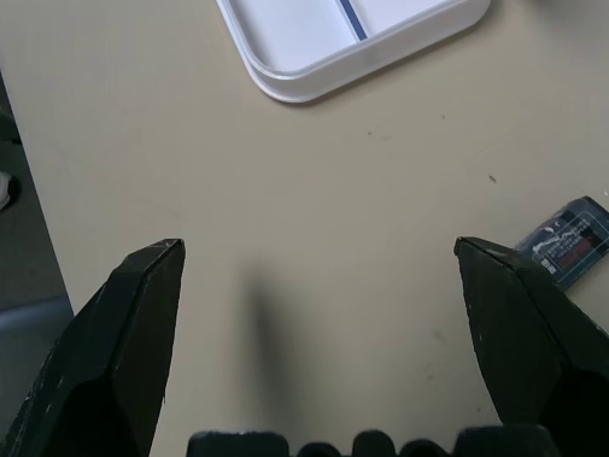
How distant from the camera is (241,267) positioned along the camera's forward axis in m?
0.153

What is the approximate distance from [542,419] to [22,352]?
310 millimetres

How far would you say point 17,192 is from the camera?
1.028 m

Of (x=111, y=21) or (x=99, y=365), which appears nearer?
(x=99, y=365)

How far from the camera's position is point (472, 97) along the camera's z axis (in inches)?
6.09

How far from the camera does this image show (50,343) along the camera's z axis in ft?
1.005

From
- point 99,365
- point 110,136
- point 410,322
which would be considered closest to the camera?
point 99,365

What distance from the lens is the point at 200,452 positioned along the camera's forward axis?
2.42 inches

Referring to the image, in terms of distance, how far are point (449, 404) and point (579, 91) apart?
104 millimetres

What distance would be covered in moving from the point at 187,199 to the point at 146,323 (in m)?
0.074

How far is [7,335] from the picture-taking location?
0.296 metres

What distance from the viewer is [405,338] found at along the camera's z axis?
5.62 inches

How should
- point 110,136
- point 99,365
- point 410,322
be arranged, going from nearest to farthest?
1. point 99,365
2. point 410,322
3. point 110,136

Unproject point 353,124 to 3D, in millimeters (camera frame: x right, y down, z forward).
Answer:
(16, -34, 158)

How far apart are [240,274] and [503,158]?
0.090 meters

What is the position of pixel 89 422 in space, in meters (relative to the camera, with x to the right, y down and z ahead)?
(-0.034, 0.031, 0.074)

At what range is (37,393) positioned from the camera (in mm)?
70

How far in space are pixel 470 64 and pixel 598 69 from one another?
0.038 metres

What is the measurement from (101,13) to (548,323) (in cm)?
18.1

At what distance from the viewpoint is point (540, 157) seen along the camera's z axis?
0.487 feet

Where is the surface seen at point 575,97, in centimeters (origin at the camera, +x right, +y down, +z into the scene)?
(8.4, -4.1, 15.0)

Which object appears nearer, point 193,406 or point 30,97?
point 193,406
